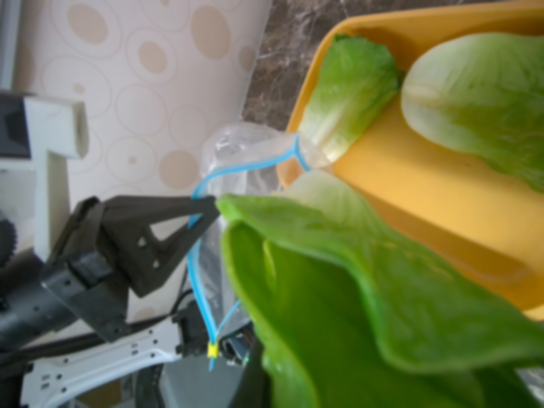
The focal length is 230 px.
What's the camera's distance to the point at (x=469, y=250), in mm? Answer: 249 millimeters
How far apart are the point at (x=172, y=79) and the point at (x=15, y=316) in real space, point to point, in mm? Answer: 545 millimeters
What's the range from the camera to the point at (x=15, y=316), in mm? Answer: 148 millimeters
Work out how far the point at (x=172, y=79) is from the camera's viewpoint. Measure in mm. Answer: 562 millimeters
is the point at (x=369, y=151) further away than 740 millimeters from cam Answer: No
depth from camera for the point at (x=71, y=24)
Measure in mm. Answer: 435 millimeters
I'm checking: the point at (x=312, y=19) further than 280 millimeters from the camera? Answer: Yes
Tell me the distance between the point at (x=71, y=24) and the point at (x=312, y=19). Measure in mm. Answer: 455 millimeters
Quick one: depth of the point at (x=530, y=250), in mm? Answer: 215 millimeters
